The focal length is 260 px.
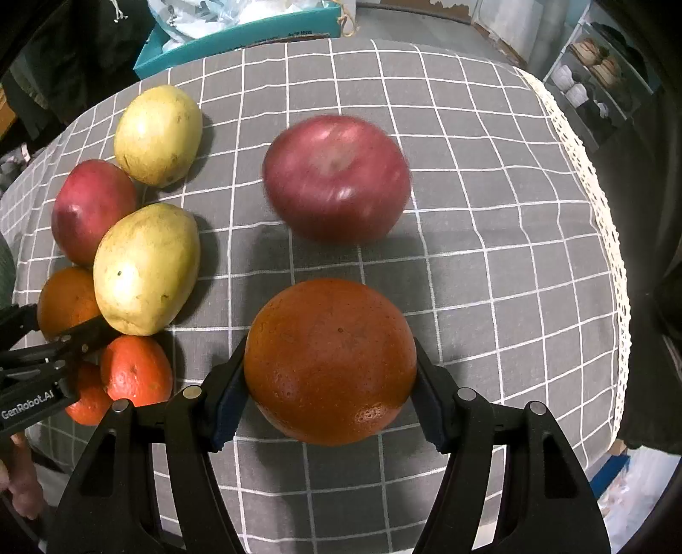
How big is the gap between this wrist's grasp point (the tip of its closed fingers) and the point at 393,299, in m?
0.045

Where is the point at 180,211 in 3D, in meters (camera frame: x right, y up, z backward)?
(-0.083, 0.036, -0.126)

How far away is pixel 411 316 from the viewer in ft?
0.471

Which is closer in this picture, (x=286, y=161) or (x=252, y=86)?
(x=286, y=161)

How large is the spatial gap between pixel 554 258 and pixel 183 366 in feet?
0.856

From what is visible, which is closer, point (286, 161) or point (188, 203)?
point (286, 161)

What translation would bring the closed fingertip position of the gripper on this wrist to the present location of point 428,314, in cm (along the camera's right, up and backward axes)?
(5.6, 1.4, -1.4)

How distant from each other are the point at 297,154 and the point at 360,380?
0.307 feet

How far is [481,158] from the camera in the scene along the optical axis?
163mm

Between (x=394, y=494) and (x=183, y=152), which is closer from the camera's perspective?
(x=394, y=494)

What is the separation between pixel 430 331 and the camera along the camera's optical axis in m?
0.141

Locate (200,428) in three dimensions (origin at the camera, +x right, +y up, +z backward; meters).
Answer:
(-0.039, -0.046, -0.062)

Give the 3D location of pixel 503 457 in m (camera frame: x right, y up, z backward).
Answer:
(0.110, -0.115, -0.110)

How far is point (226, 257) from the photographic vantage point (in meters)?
0.156

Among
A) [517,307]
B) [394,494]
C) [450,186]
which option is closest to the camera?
[394,494]

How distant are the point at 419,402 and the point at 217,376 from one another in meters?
0.074

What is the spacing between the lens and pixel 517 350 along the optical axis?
5.21 inches

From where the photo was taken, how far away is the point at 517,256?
0.144 meters

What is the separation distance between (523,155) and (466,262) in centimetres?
11.7

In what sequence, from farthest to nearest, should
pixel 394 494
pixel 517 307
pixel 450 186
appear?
pixel 450 186 > pixel 517 307 > pixel 394 494

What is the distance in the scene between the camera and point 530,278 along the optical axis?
140 mm

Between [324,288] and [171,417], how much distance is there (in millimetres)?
70

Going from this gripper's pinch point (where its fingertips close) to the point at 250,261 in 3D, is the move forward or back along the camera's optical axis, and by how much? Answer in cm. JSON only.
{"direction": "forward", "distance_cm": 2.6}

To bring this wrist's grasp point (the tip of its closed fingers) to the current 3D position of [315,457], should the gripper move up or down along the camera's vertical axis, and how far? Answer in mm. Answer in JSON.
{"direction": "down", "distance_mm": 61}

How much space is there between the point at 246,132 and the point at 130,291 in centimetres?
14.6

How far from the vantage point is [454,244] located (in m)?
0.151

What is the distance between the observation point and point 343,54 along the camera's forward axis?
0.172m
